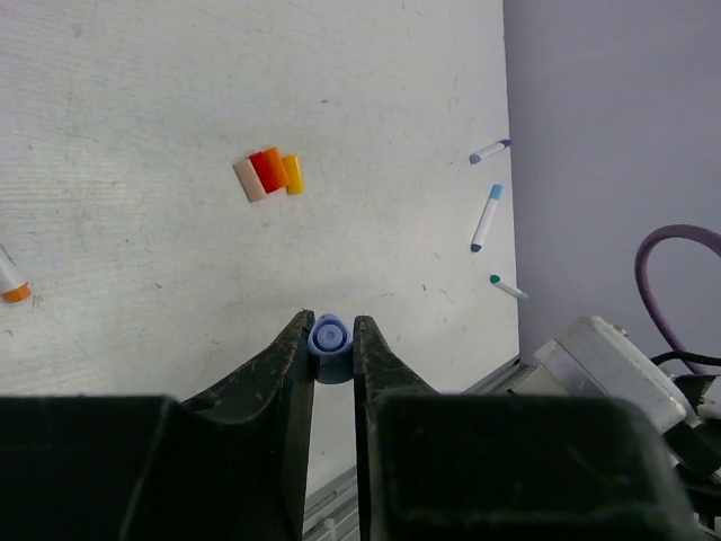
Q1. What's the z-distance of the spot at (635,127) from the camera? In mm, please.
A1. About 631 mm.

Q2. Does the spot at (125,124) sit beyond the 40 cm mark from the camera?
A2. no

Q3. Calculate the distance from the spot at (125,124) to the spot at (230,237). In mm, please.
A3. Estimated: 98 mm.

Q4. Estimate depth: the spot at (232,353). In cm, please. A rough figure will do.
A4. Close to 32 cm.

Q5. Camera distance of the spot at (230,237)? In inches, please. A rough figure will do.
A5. Somewhere near 13 in.

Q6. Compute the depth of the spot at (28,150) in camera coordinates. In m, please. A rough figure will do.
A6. Its depth is about 0.23 m.

